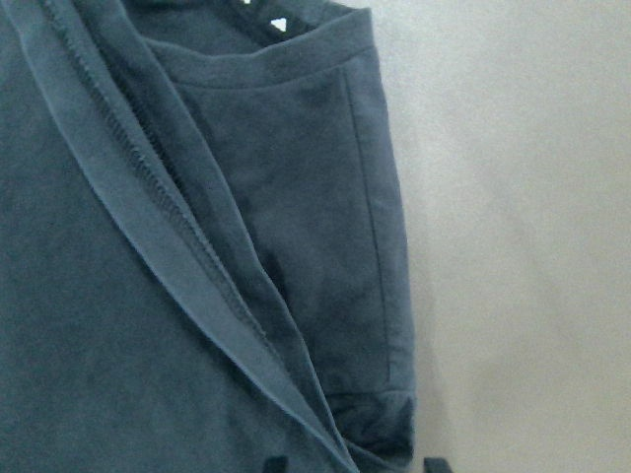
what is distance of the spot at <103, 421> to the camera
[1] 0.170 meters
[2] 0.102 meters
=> [1] 0.170 meters
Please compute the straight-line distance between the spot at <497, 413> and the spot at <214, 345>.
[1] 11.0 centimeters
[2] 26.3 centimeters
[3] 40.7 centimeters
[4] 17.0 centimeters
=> [1] 11.0 centimeters
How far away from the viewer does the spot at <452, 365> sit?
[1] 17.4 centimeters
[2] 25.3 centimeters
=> [1] 17.4 centimeters
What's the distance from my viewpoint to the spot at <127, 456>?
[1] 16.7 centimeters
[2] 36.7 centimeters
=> [1] 16.7 centimeters
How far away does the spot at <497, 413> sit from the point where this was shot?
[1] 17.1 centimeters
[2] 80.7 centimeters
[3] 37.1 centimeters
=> [1] 17.1 centimeters
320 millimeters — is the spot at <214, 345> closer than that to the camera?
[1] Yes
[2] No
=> [1] Yes
